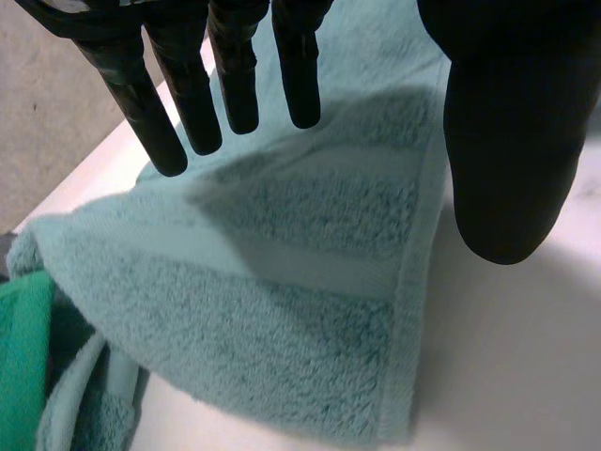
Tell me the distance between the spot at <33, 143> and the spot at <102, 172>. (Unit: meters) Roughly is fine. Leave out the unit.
0.19
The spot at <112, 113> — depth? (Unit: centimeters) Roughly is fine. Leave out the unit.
62
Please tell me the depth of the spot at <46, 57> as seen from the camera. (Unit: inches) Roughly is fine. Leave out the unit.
22
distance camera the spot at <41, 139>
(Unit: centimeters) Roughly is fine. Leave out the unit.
59
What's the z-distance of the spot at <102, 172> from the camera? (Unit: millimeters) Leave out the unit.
494
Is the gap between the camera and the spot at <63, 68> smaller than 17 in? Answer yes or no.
No.
